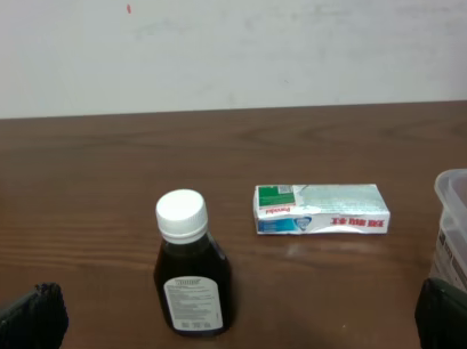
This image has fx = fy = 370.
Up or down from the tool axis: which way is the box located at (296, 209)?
down
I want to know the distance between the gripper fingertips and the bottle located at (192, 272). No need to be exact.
0.14 metres
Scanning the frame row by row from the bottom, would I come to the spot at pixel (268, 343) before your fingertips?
yes
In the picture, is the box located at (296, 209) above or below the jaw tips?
above
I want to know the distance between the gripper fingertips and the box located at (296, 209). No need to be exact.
0.25 metres
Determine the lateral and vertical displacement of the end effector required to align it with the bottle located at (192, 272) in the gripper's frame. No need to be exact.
left 0.02 metres, down 0.09 metres
